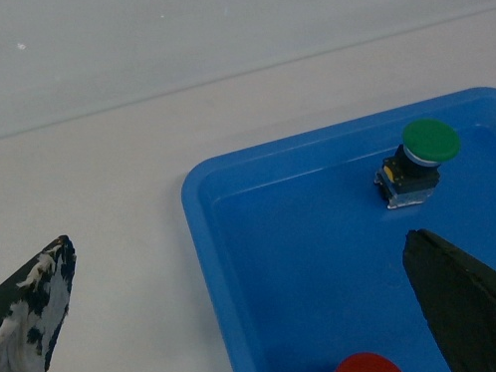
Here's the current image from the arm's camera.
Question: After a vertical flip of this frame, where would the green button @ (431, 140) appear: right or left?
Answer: right

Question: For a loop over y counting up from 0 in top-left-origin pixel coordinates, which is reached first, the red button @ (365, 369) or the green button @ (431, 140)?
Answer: the green button

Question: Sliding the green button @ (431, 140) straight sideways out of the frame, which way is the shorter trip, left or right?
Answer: right

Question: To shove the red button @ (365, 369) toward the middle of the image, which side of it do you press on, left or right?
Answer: right

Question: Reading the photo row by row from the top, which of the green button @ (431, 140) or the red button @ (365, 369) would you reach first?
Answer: the green button

